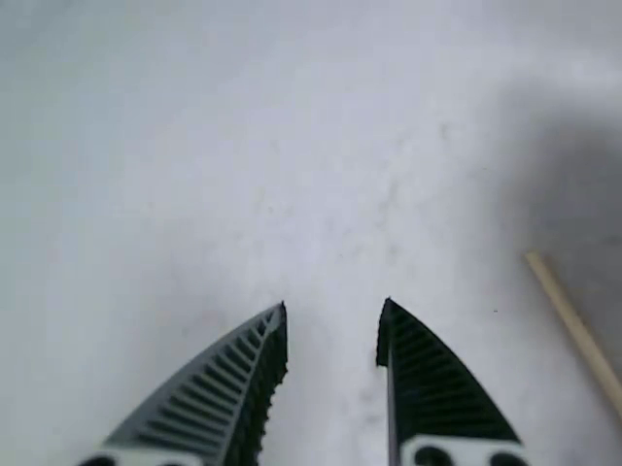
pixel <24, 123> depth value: 31.0 cm
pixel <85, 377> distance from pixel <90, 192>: 11.0 cm
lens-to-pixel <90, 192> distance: 26.5 cm
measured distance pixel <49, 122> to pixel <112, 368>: 19.0 cm
